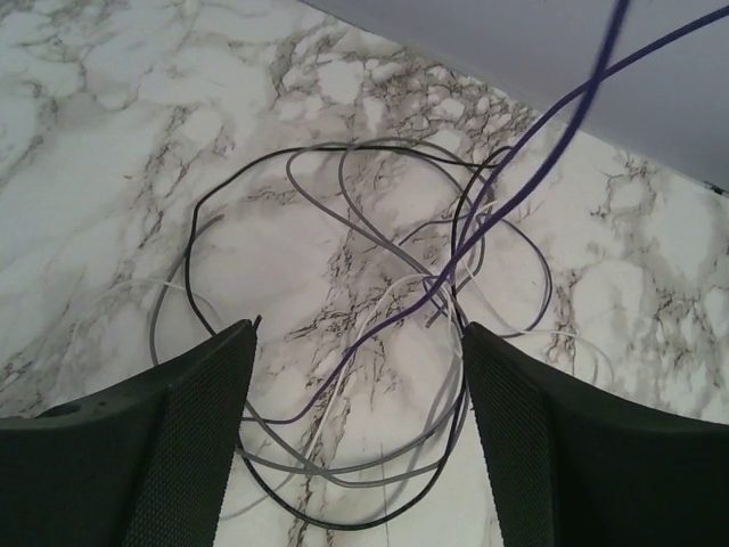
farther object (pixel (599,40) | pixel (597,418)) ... pixel (599,40)
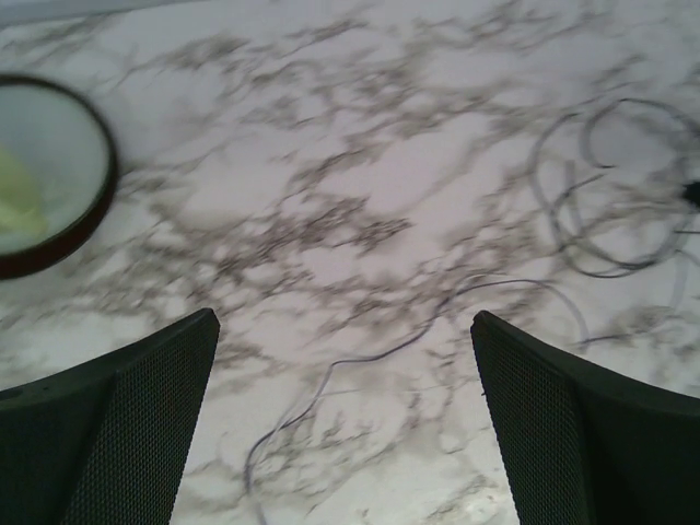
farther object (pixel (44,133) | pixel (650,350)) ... pixel (650,350)
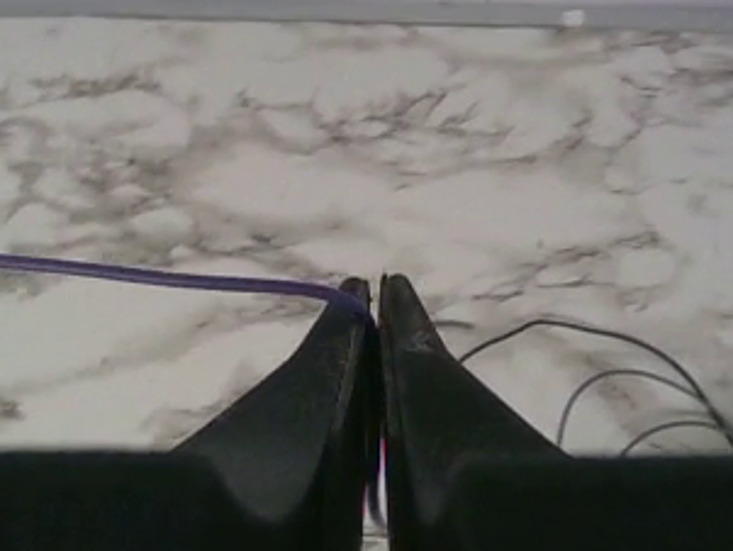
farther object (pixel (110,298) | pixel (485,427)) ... pixel (110,298)
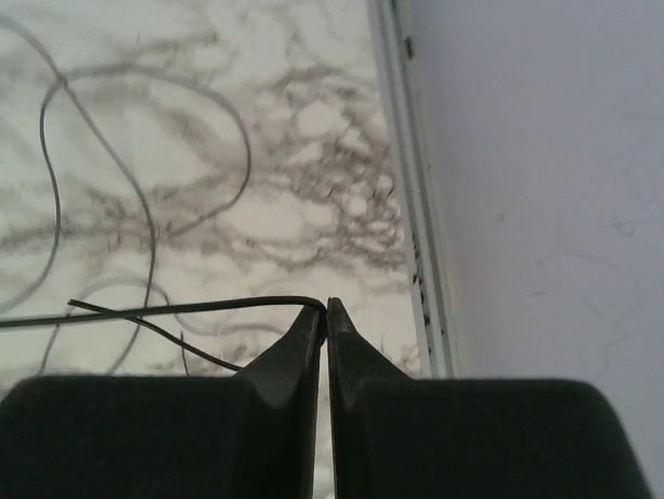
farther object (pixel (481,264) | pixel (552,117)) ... pixel (481,264)
